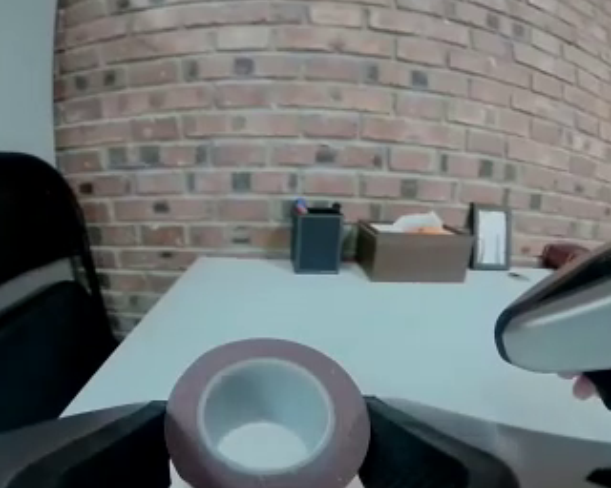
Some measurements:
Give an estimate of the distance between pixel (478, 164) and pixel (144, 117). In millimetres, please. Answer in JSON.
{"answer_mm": 748}
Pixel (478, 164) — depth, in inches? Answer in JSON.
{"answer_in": 24.5}
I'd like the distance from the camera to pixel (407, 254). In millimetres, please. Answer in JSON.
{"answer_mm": 525}
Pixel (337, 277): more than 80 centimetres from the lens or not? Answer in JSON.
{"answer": false}
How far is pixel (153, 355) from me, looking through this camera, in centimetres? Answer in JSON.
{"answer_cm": 28.1}
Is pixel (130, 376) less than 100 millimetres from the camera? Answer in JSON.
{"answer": false}
